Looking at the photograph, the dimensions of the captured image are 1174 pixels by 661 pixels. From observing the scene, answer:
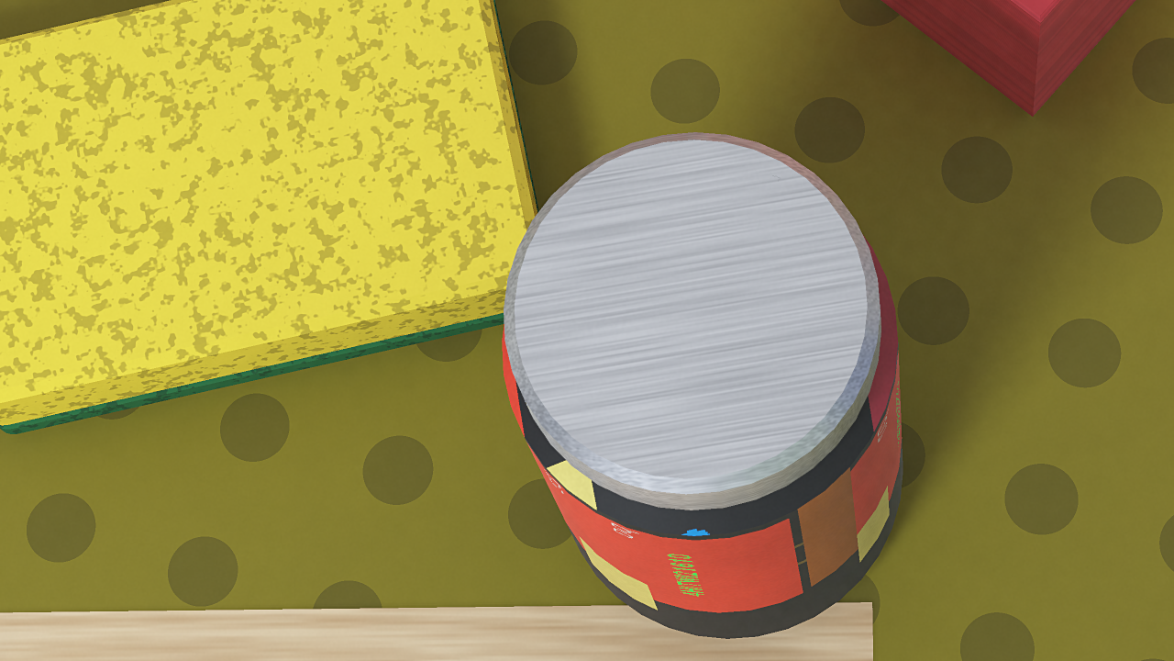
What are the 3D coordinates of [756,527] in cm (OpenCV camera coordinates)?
(2.7, 3.2, 51.4)

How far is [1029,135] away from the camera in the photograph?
24.65 inches

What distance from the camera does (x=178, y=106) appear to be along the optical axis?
2.036 feet

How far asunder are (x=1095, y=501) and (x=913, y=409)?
3.9 centimetres

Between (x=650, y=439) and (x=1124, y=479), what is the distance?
0.141m

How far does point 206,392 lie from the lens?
0.629 m

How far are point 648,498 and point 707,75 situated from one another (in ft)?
0.504

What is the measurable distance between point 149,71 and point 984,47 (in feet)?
0.535

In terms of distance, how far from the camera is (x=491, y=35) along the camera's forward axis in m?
0.619

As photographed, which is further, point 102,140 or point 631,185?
point 102,140

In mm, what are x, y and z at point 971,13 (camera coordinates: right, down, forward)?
(73, -60, 603)

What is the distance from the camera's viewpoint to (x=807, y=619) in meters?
0.596

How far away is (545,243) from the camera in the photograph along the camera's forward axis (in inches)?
20.08

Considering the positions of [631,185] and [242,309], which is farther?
[242,309]

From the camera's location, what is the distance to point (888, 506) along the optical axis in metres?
0.579

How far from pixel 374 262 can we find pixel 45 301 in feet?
0.211

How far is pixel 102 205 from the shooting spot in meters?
0.616

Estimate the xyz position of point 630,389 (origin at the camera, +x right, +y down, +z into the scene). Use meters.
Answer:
(0.007, 0.009, 0.502)

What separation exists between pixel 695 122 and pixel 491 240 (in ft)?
0.180

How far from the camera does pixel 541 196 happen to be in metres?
0.633

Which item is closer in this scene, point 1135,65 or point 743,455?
point 743,455
